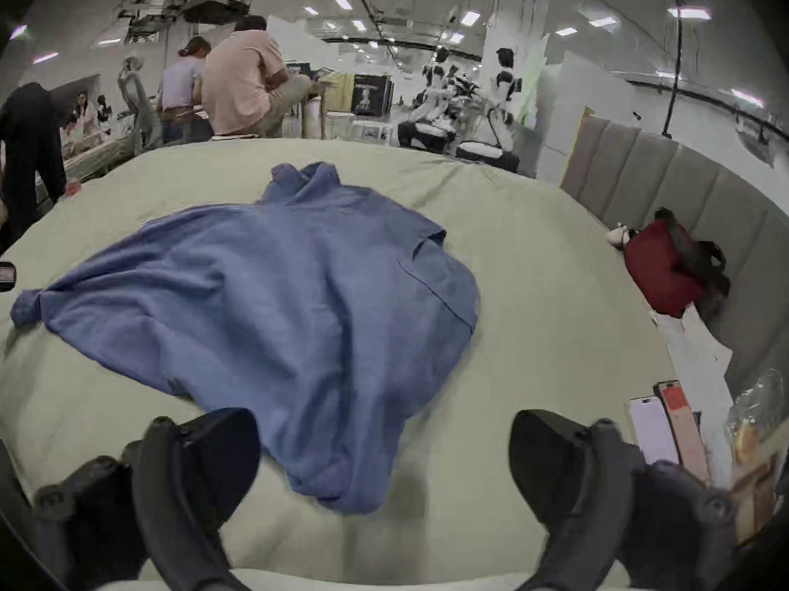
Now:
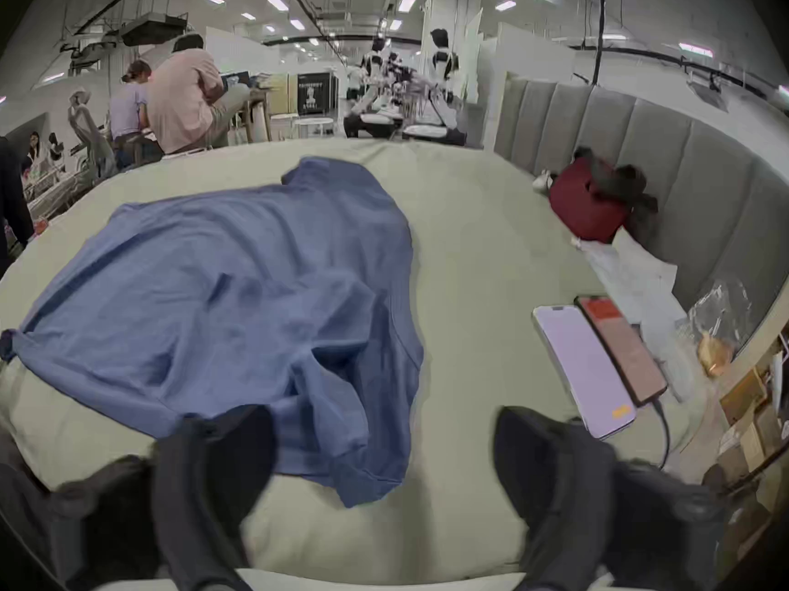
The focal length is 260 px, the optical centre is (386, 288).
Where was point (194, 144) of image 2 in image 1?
[246, 129]
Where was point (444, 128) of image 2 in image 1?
[499, 149]
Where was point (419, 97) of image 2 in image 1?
[477, 115]
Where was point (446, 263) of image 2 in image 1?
[552, 337]
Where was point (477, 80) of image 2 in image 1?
[536, 105]
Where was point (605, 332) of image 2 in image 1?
[675, 422]
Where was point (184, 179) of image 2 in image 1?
[235, 167]
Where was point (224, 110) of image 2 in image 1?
[283, 99]
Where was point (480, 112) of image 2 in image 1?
[536, 138]
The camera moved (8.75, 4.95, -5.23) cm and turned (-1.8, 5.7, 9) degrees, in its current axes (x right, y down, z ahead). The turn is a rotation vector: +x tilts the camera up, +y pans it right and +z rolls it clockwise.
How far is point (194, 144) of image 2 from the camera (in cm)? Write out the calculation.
Match in image 1: (246, 129)
Lens distortion: too large to triangulate
Depth by eye ≈ 102.3 cm
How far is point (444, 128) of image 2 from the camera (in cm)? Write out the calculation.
Match in image 1: (499, 149)
Lens distortion: too large to triangulate
Depth by eye ≈ 247.9 cm
